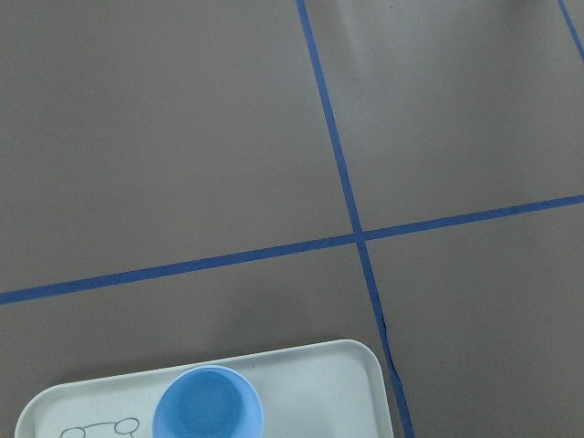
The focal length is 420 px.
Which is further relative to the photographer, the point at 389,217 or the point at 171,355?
the point at 389,217

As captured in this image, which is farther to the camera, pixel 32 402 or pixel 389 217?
pixel 389 217

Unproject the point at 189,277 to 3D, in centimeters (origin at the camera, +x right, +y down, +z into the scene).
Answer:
(-9.7, 5.3, 39.7)

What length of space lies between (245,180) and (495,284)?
0.292 meters

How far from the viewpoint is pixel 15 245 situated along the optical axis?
0.374m

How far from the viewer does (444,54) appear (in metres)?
0.534

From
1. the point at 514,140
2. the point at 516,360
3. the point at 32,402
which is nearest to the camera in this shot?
the point at 32,402

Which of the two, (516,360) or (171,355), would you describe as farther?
(516,360)

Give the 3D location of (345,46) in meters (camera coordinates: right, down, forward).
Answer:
(0.063, -0.209, 0.505)

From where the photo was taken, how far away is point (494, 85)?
0.537 metres

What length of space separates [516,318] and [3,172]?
53.1 cm

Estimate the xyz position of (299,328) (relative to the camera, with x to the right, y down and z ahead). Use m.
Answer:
(0.007, 0.102, 0.406)

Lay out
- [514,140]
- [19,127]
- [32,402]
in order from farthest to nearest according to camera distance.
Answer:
[514,140] → [19,127] → [32,402]

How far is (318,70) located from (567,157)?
0.331 meters

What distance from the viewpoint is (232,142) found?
0.442 meters

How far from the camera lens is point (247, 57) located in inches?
18.65

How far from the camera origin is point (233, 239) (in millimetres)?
415

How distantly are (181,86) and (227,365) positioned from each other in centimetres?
28.6

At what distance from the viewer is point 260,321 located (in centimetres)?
40.0

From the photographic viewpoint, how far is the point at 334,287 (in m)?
0.423

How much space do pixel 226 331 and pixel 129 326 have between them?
8.6 centimetres

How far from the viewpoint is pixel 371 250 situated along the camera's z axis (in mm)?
442

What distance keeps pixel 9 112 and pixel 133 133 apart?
115 millimetres
